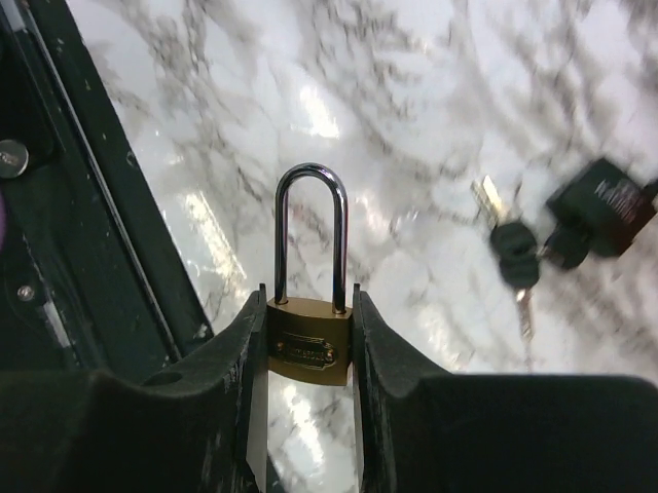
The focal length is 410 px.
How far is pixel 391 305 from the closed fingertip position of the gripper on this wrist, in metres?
0.15

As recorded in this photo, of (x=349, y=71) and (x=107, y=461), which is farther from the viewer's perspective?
(x=349, y=71)

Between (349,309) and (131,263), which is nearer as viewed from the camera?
(349,309)

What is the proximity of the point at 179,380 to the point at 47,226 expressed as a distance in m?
0.29

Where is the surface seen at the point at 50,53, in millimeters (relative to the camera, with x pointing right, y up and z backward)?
(-222, 154, -316)

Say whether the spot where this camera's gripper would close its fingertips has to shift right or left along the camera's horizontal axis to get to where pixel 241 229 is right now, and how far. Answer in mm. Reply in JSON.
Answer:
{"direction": "left", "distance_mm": 60}

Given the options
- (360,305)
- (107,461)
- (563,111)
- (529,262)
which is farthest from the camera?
(563,111)

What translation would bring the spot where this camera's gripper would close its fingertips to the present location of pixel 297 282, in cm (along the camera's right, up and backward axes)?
(-1.8, -0.5, -14.1)

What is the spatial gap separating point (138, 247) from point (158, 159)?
67 millimetres

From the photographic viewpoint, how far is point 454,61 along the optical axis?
300mm

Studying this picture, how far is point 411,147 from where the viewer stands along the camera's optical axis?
11.63 inches

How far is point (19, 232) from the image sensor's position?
11.71 inches

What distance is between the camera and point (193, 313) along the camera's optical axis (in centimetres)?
29.4

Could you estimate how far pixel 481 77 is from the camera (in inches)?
11.73

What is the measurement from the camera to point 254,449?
0.09 meters

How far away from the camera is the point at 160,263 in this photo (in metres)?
0.30

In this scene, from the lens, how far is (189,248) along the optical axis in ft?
0.97

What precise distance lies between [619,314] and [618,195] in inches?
3.33

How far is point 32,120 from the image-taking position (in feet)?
1.00

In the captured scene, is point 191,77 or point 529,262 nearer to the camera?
point 529,262

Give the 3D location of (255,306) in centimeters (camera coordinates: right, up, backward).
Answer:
(-2.4, -1.8, -12.6)

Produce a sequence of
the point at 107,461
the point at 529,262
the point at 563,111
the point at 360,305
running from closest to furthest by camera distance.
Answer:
the point at 107,461
the point at 360,305
the point at 529,262
the point at 563,111

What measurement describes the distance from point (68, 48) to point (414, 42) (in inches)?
10.67

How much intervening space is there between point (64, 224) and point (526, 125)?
35.1 cm

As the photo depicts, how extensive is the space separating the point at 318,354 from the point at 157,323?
0.21 meters

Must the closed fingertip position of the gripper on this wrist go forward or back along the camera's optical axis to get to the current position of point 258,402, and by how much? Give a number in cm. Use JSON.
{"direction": "back", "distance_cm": 5.5}

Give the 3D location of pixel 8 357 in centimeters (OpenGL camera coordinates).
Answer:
(-23.5, -7.9, -29.0)
